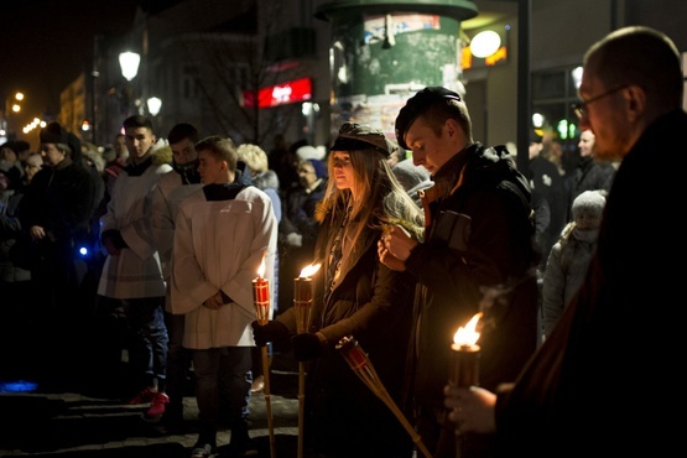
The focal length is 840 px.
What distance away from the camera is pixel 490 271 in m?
3.03

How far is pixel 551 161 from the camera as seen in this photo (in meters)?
12.5

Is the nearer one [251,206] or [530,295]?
[530,295]

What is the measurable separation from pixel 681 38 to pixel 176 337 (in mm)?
11793

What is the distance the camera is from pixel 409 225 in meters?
3.97

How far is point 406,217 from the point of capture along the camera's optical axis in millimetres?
4034

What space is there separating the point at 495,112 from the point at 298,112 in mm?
13926

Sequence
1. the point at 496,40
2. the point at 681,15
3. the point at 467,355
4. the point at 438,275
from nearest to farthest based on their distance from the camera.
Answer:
the point at 467,355 < the point at 438,275 < the point at 496,40 < the point at 681,15

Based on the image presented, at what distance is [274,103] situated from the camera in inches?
1315

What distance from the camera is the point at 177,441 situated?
6.41 metres

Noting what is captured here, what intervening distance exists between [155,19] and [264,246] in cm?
5775

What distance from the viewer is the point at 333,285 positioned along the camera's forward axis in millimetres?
4085

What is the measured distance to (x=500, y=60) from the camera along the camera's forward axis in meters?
19.7

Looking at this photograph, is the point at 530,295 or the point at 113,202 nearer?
the point at 530,295

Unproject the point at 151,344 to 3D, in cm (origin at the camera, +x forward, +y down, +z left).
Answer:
(756, 104, 173)

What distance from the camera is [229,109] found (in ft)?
149

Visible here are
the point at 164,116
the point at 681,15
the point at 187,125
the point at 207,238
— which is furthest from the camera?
the point at 164,116

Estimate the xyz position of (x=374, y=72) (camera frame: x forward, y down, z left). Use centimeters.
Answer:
(991, -186, -37)

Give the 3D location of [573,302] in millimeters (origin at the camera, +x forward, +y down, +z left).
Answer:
(2128, 187, -585)

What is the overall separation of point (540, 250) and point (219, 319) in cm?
322

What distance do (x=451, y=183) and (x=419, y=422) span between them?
99 cm

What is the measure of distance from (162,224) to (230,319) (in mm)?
1484

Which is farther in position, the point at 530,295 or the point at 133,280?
the point at 133,280
